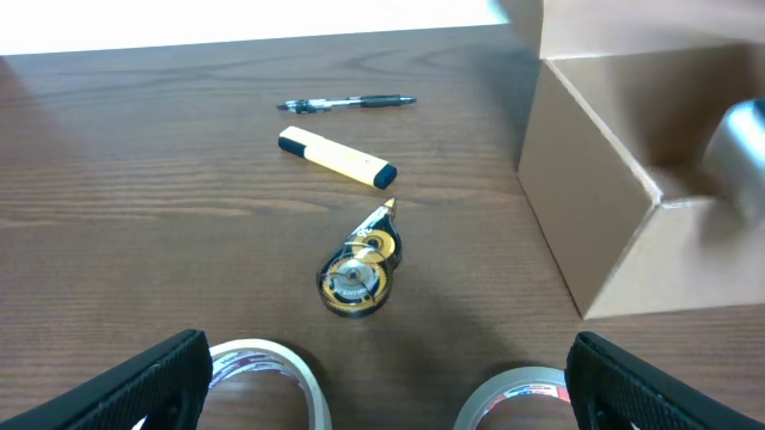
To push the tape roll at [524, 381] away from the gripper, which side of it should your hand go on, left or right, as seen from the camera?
left

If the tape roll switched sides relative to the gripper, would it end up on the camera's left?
yes

